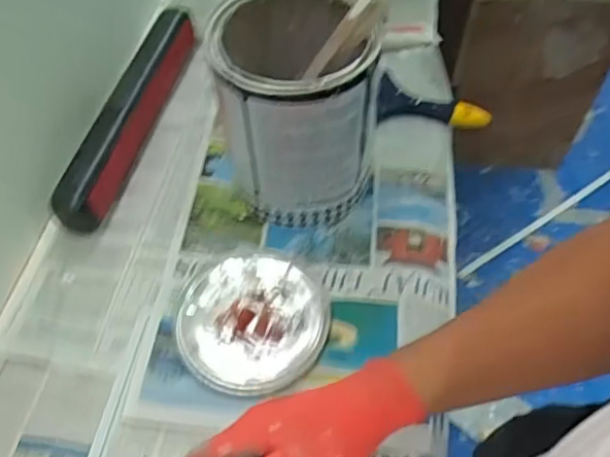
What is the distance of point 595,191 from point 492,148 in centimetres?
36.8

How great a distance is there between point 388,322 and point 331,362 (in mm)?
75

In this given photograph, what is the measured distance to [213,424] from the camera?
1.767ft

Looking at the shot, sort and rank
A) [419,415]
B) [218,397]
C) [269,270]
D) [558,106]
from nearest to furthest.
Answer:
[419,415]
[218,397]
[269,270]
[558,106]

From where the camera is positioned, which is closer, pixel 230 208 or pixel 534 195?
pixel 230 208

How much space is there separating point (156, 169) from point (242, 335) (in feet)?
0.784

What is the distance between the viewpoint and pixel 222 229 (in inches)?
26.03

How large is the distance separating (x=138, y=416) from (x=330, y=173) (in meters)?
0.294

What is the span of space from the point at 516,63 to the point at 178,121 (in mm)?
1062

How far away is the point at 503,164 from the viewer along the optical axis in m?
1.844

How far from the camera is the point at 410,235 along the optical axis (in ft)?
2.135

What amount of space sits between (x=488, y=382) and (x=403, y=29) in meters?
0.566

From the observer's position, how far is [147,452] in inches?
20.61

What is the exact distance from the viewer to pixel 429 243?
2.143 ft

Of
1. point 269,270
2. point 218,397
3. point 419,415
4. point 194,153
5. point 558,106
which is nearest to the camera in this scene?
point 419,415

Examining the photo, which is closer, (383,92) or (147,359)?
(147,359)

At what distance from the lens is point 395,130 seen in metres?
0.741

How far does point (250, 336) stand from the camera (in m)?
0.588

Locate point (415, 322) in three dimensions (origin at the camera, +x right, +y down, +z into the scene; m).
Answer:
(0.113, 0.096, 0.602)

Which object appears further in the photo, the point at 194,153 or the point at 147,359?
the point at 194,153

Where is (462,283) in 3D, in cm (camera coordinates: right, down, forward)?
(44.6, 15.7, 167.6)

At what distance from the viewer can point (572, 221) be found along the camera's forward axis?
180.1 centimetres

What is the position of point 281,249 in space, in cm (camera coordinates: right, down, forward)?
(-2.5, 2.3, 64.0)
